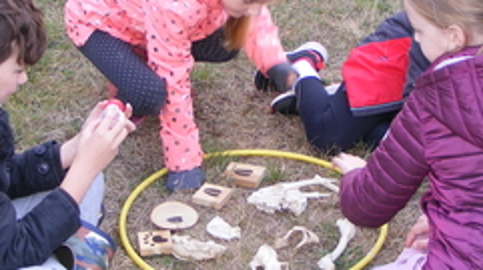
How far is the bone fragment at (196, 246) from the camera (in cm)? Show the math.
Opposite edges: (171, 246), (225, 251)
Real size ≈ 23.0 cm
Size in pixels = √((225 - 171)² + (251 - 246)²) = 54 px
Focal length ≈ 810 px
Distance from the camera = focal length · real size / size in pixels = 810 · 23.0 / 54 = 345.0 cm
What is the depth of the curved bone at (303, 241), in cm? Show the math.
Opposite edges: (272, 246), (314, 232)
Real size ≈ 19.3 cm
Size in pixels = √((314 - 272)² + (246 - 232)²) = 44 px
Distance from the camera = focal length · real size / size in pixels = 810 · 19.3 / 44 = 355.3 cm
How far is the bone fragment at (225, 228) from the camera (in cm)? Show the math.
Opposite edges: (208, 222), (239, 238)
Real size ≈ 15.8 cm
Size in pixels = √((239 - 208)² + (238 - 222)²) = 35 px
Distance from the camera = focal length · real size / size in pixels = 810 · 15.8 / 35 = 365.7 cm
